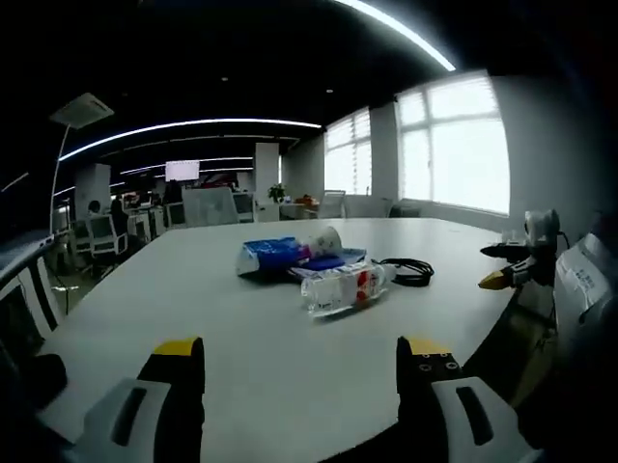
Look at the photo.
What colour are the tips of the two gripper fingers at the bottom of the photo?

Yellow

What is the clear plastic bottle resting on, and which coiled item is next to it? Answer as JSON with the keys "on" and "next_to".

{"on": "table", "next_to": "cable"}

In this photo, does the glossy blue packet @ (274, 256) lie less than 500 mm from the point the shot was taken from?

yep

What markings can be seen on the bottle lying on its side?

It has a white label with red markings on it.

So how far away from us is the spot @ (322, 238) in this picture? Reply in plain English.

By my estimate, the spot @ (322, 238) is 475 mm from the camera.

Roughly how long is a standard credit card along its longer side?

A standard credit card is about 8.6 centimetres long.

